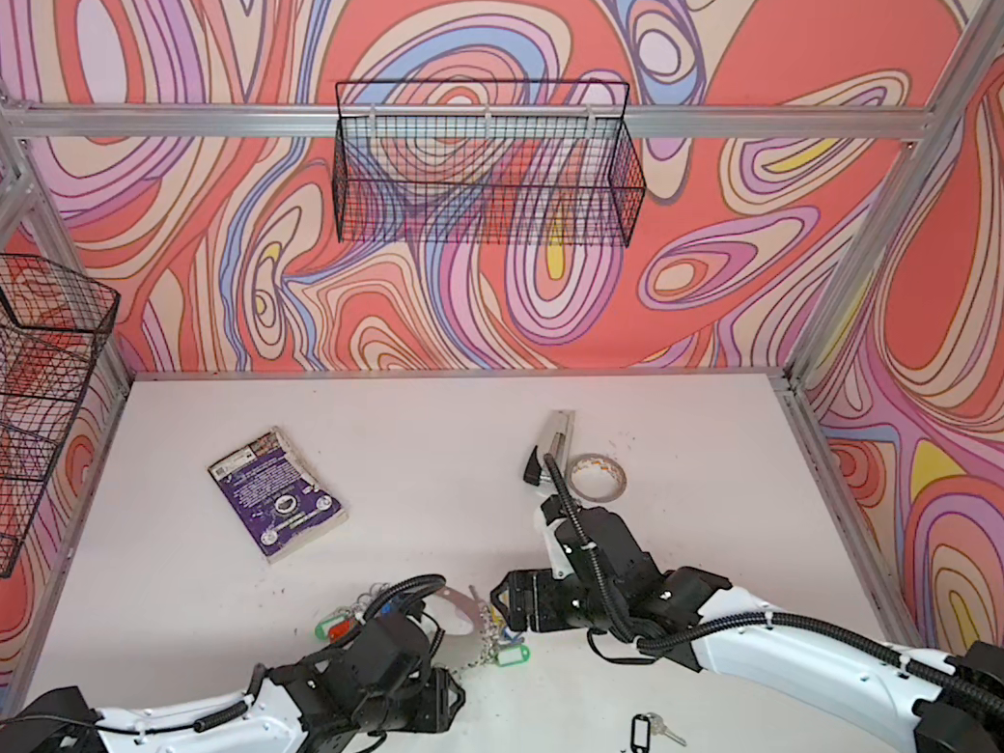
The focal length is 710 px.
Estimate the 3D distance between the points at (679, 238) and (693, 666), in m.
0.723
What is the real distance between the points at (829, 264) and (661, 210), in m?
0.309
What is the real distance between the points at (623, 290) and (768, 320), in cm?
27.3
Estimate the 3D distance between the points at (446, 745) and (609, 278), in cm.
75.0
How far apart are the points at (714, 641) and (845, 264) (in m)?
0.819
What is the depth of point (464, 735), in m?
0.852
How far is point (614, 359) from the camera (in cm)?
128.0
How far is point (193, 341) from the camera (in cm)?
122.2
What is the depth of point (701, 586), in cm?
62.5
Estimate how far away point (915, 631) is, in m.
0.992
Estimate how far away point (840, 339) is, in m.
1.186
